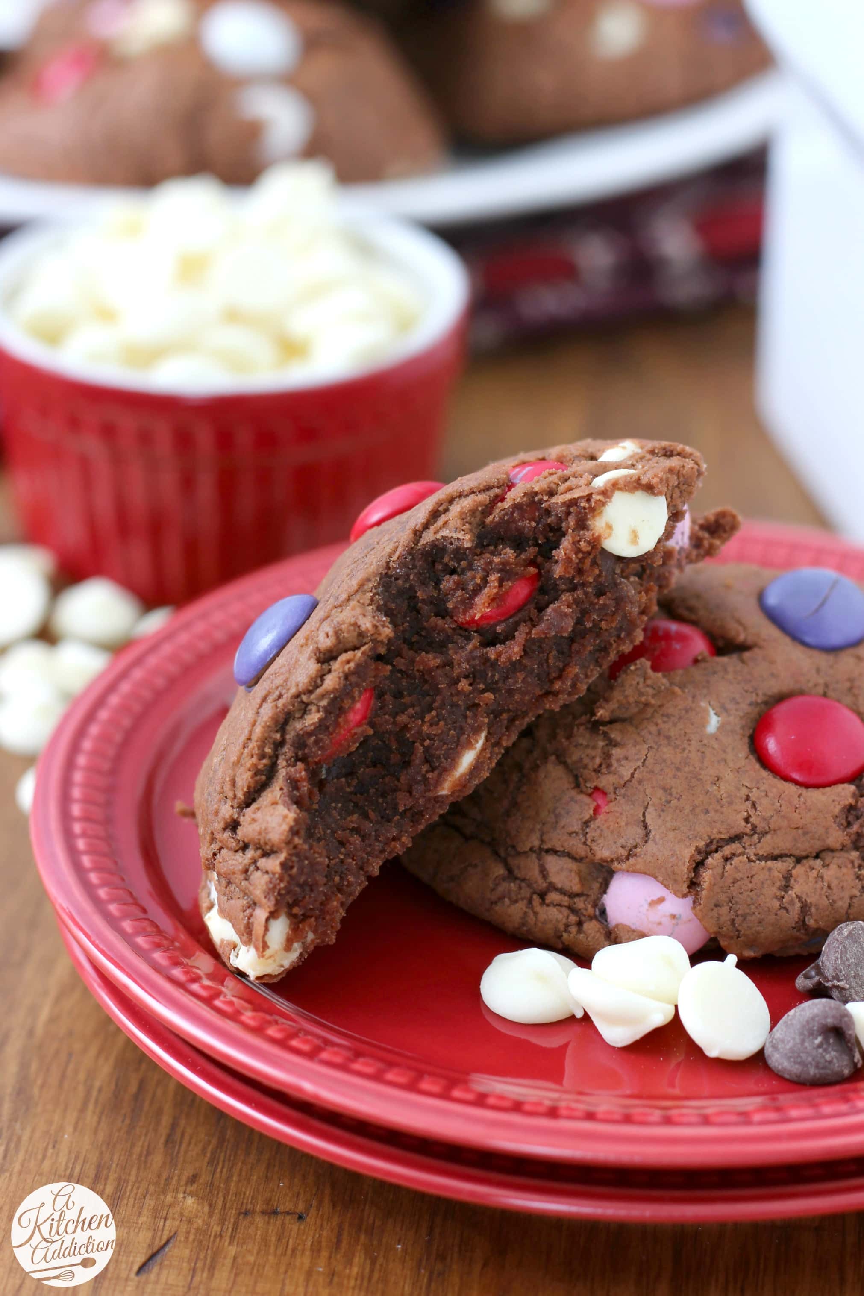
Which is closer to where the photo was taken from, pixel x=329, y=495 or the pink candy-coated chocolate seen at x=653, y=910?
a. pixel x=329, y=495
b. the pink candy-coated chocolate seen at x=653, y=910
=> b. the pink candy-coated chocolate seen at x=653, y=910
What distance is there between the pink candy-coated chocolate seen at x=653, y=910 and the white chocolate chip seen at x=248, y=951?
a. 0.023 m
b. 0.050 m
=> b. 0.050 m
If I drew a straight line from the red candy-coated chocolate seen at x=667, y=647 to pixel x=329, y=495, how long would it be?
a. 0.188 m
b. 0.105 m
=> b. 0.105 m
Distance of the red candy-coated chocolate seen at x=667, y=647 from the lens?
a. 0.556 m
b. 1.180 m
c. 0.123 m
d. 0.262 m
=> d. 0.262 m
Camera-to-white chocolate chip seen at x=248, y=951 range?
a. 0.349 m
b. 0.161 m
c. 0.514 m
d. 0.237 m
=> d. 0.237 m
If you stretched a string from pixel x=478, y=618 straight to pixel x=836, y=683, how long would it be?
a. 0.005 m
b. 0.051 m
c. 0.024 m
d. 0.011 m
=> b. 0.051 m
